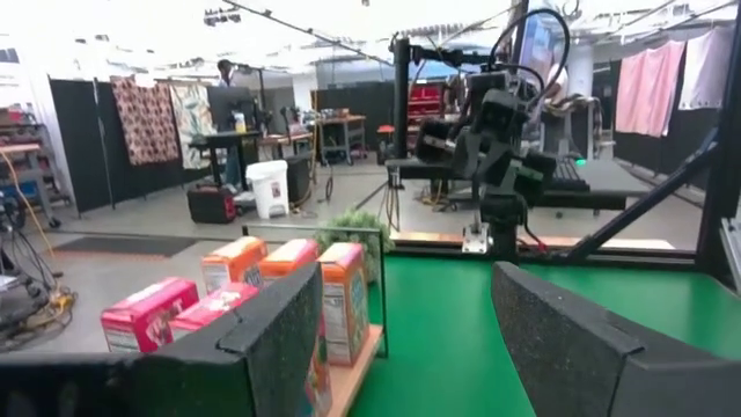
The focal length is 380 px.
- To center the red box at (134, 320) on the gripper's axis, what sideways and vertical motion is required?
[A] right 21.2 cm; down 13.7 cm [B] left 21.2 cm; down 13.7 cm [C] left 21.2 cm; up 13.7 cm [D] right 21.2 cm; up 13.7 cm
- [B] left 21.2 cm; down 13.7 cm
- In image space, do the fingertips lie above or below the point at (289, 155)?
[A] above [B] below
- [B] below
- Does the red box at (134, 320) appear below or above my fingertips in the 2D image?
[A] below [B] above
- [A] below
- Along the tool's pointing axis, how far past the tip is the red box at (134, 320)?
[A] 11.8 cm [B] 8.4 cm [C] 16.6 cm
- [C] 16.6 cm
